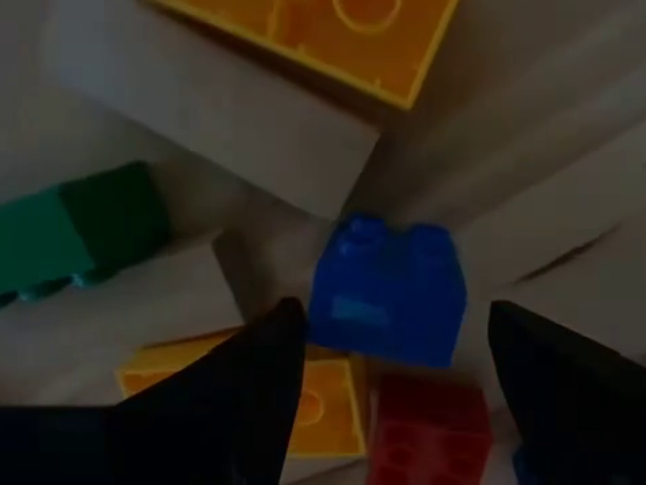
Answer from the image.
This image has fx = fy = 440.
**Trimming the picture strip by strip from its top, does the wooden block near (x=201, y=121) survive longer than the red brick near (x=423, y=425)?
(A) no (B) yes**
A

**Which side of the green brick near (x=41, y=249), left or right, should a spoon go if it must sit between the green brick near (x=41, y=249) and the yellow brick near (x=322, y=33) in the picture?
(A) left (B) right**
B

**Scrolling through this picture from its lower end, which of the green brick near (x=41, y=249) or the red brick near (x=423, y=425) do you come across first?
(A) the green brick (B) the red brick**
B

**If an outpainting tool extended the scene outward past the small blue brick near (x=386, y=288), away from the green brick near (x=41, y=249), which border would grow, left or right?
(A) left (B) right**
B

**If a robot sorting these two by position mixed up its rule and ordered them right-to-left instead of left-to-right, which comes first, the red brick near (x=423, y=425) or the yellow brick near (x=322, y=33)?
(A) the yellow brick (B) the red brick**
B

